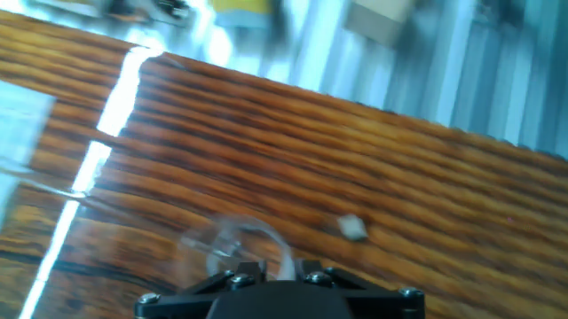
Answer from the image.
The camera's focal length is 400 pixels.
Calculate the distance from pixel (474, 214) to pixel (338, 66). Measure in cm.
Close to 23.4 cm.
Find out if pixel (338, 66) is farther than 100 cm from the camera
No
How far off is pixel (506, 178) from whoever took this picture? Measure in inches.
18.1 in, roughly.
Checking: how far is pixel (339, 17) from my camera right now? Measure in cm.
50.8 cm from the camera.
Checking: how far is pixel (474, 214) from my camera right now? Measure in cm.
Depth: 45.3 cm.
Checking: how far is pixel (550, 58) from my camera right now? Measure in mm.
Roughly 488 mm.
